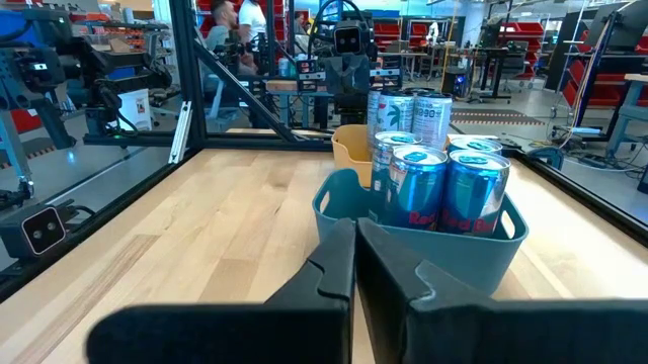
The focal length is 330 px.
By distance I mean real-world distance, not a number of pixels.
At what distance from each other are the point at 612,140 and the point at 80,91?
4229mm

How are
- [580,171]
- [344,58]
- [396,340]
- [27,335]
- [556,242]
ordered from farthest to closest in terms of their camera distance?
1. [580,171]
2. [344,58]
3. [556,242]
4. [27,335]
5. [396,340]

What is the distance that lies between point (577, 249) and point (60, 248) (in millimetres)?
630

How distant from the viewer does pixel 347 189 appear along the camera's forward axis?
0.422 m

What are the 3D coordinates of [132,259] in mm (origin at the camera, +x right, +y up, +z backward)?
(-226, -92, -383)

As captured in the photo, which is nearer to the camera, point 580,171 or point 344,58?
point 344,58

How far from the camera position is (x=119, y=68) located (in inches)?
31.86

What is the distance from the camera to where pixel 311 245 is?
412mm

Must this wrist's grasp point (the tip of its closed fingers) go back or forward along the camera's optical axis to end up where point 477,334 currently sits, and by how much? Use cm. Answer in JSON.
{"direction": "back", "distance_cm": 6.9}

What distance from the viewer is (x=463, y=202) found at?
0.285 metres

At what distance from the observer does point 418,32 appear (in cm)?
475.6

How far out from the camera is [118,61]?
0.799m

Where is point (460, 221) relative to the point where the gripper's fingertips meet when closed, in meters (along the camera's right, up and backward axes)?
(0.110, -0.018, -0.182)

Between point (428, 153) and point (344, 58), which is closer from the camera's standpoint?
point (428, 153)

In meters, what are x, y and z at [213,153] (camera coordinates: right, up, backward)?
(-0.254, 0.063, -0.748)

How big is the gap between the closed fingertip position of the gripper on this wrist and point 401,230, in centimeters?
18.5

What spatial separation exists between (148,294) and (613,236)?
582 millimetres

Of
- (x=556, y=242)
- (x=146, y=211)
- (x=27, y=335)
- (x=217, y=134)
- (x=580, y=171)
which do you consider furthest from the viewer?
(x=580, y=171)

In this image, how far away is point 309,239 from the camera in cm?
42.7

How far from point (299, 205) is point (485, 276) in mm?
289

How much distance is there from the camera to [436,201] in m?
0.297

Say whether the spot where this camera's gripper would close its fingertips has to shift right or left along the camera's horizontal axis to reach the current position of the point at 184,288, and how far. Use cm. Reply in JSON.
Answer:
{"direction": "left", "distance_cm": 15.5}

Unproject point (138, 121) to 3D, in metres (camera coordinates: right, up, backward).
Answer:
(-0.489, 0.155, -0.856)

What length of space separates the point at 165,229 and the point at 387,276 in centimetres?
43.9

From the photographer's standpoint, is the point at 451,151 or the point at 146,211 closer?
the point at 451,151

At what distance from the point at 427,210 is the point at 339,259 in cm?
24.0

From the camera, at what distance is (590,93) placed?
3.638 m
